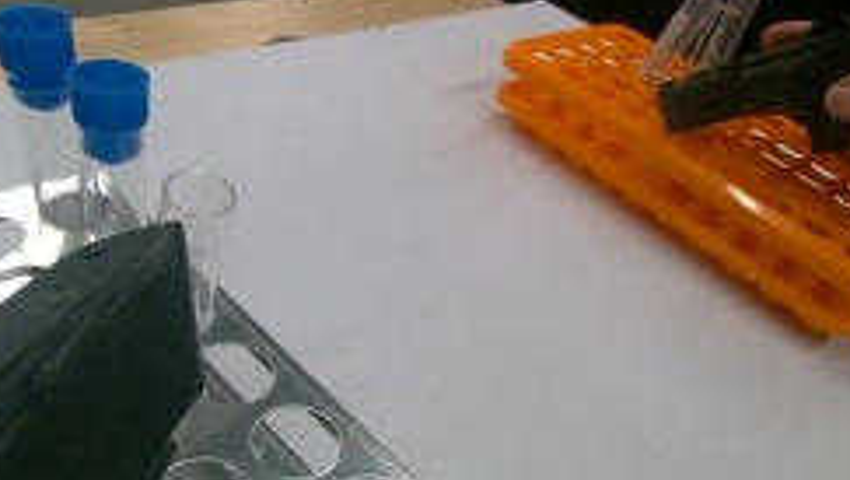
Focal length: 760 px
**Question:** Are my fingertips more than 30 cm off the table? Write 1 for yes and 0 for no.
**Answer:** 0.

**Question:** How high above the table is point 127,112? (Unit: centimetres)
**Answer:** Its height is 12.1 cm.

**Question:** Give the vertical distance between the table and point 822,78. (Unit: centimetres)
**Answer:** It's 10.9 cm up.

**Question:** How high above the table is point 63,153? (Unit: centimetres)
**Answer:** It's 9.5 cm up.

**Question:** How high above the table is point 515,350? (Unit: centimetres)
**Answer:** It's 0.0 cm up.

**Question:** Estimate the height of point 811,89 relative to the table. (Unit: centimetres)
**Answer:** Its height is 10.2 cm.

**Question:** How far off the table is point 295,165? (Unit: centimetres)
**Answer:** It's 0.0 cm up.

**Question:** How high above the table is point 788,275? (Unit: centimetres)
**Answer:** Its height is 2.1 cm.

